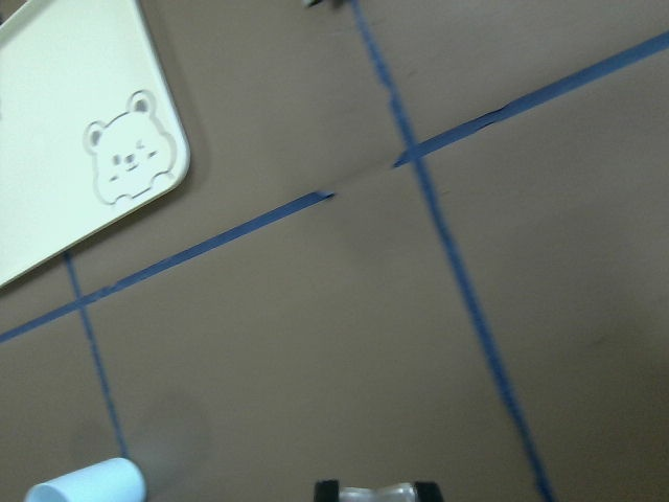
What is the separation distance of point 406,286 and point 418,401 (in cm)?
9.0

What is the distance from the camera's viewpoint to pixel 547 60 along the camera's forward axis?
13.03 inches

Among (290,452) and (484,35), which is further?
(290,452)

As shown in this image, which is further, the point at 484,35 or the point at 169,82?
the point at 169,82

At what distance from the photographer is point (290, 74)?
0.412 m

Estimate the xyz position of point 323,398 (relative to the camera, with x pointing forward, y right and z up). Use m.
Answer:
(0.409, -0.010, -0.126)

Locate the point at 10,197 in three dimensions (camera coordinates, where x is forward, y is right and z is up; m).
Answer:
(0.562, -0.379, 0.061)

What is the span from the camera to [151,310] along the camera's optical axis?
1.583 feet

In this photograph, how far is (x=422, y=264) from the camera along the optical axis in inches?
14.58

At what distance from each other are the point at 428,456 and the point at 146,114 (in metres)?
0.402

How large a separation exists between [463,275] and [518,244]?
4.5 cm

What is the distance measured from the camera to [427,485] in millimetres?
153

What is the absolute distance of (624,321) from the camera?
12.50 inches

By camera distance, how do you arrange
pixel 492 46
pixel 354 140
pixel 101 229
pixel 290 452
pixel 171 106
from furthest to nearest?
pixel 101 229
pixel 171 106
pixel 290 452
pixel 354 140
pixel 492 46

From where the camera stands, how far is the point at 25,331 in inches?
22.13

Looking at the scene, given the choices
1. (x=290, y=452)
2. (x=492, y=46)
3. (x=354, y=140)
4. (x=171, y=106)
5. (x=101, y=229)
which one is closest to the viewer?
(x=492, y=46)

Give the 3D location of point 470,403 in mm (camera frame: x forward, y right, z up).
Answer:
(359, 100, -114)

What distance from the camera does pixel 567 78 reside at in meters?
0.327

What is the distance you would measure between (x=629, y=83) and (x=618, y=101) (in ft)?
0.043

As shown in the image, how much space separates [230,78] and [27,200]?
0.974ft

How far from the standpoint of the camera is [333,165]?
398 mm

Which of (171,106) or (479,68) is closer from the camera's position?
(479,68)

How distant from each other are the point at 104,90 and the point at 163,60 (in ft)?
0.266
